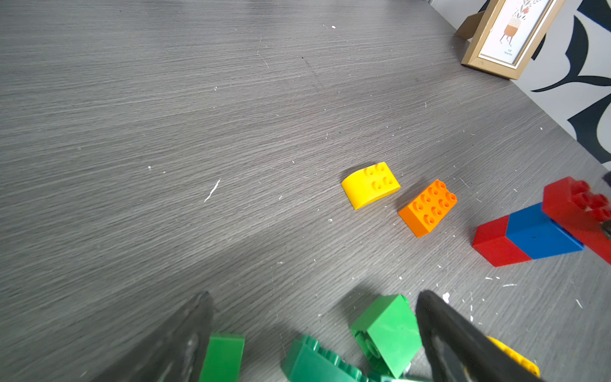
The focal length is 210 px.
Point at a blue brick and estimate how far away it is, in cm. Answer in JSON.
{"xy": [533, 231], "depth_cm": 19.4}
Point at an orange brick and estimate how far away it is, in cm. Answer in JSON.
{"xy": [423, 214], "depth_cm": 21.9}
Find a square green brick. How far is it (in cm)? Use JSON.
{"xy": [385, 330], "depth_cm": 14.8}
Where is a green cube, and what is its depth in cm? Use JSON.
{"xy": [226, 346], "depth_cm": 12.2}
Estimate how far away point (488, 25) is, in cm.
43.4
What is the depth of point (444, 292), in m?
0.21
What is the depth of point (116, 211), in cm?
16.6
